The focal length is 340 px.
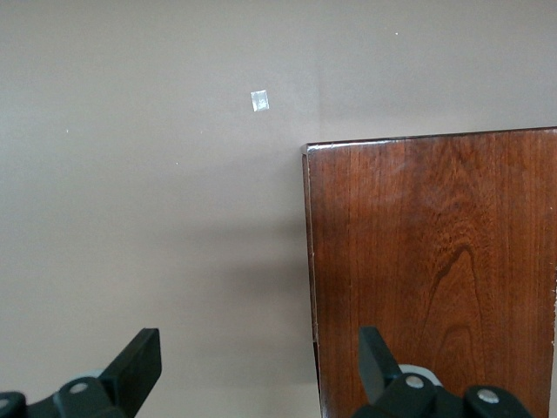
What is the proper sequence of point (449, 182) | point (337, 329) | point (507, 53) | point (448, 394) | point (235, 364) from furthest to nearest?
point (235, 364), point (507, 53), point (337, 329), point (449, 182), point (448, 394)

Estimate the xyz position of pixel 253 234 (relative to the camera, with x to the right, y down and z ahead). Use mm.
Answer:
(-46, 36, 562)

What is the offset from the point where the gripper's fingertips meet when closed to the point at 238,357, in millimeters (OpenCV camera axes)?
(-65, 196, 436)

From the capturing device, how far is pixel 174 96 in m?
0.525

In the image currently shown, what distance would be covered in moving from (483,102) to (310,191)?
1.211 ft

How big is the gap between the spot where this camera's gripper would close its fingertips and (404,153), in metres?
0.243

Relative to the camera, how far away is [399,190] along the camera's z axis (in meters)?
0.336

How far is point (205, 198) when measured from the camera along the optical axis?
1.814 feet

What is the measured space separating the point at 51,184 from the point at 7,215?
9.8cm

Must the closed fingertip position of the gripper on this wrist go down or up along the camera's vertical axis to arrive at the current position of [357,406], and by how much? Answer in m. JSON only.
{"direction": "down", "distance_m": 0.156}

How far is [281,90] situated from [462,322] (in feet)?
1.306

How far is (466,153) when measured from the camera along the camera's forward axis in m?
0.329

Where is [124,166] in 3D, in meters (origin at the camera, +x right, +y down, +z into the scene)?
(-0.256, -0.075, 0.546)

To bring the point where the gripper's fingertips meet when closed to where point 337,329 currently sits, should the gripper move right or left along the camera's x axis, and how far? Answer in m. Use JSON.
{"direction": "right", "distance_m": 0.071}

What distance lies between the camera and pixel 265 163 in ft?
1.777

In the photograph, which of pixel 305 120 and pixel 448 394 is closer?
pixel 448 394

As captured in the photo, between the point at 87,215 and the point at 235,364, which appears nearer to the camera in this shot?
the point at 87,215

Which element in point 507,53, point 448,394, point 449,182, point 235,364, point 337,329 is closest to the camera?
point 448,394

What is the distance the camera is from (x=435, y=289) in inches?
13.92

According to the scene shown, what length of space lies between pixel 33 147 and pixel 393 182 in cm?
56.1

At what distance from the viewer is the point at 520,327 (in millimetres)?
359

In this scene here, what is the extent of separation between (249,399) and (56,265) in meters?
0.417

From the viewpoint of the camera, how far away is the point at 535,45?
504mm

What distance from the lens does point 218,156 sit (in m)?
0.541

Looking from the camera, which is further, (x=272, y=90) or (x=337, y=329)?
(x=272, y=90)

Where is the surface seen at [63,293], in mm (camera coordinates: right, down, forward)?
(-383, 141, 586)

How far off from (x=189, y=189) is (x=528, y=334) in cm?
48.9
